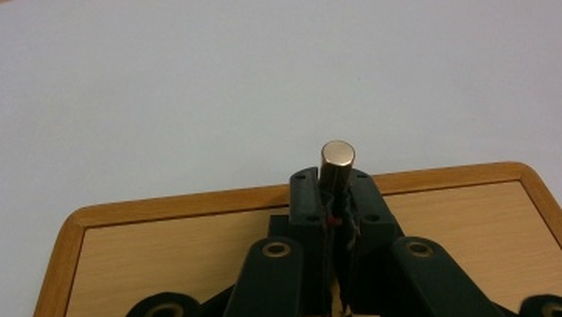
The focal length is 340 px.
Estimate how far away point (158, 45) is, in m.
0.204
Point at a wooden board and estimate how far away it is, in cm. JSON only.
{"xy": [138, 249], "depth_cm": 10.8}
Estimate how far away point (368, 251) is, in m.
0.076
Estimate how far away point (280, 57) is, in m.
0.199
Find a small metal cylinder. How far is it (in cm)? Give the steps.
Position in the image: (338, 152)
Opposite edges: (334, 192), (339, 141)
Apparent span = √((339 - 334)² + (192 - 141)²) = 51 px
Real span ≈ 1.3 cm
Distance from the camera = focal length × real span / apparent span = 340 × 1.3 / 51 = 8.7 cm
